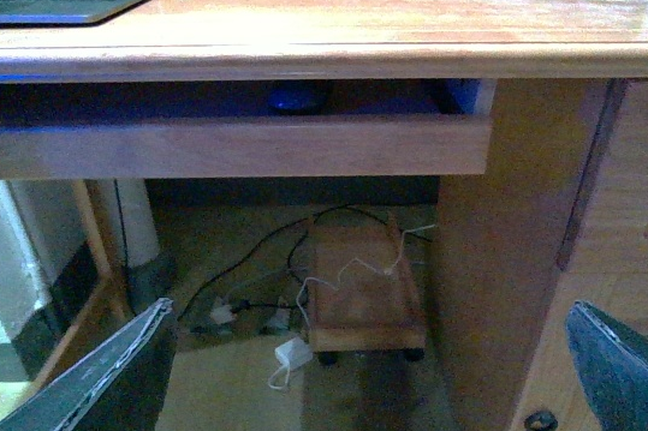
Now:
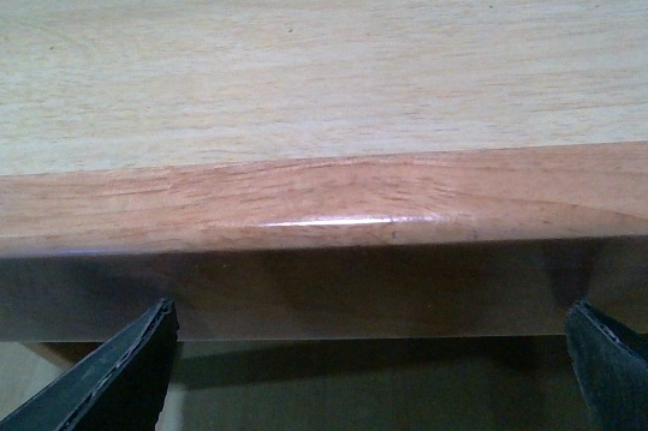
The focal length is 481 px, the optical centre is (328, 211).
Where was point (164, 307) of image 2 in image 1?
on the gripper
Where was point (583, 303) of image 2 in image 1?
on the gripper
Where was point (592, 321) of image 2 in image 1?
on the gripper
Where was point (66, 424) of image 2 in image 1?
on the gripper
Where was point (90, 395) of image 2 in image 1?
on the gripper
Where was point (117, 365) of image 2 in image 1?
on the gripper
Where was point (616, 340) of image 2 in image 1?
on the gripper
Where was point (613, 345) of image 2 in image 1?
on the gripper
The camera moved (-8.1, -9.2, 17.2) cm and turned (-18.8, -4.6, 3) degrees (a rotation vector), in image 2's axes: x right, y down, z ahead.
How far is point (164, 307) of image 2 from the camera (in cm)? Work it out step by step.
In image 1: it moves with the camera, so can't triangulate
Depth: about 9.3 cm
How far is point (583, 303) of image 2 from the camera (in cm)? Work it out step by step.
In image 1: it moves with the camera, so can't triangulate
Depth: about 9.6 cm
